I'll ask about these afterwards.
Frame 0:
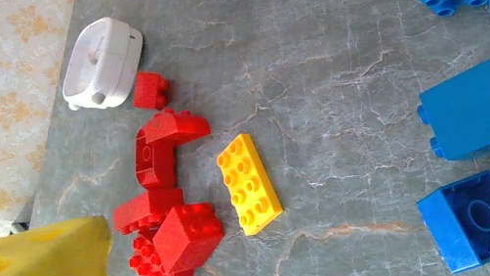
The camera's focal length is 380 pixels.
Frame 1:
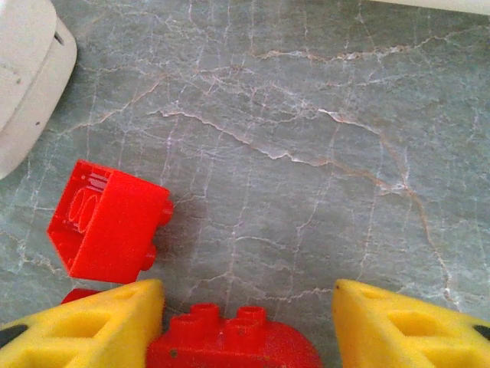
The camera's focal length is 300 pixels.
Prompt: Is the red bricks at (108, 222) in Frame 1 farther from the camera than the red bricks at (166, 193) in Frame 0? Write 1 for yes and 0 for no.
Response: 0

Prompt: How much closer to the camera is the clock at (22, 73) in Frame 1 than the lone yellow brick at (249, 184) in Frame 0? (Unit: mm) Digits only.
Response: 152

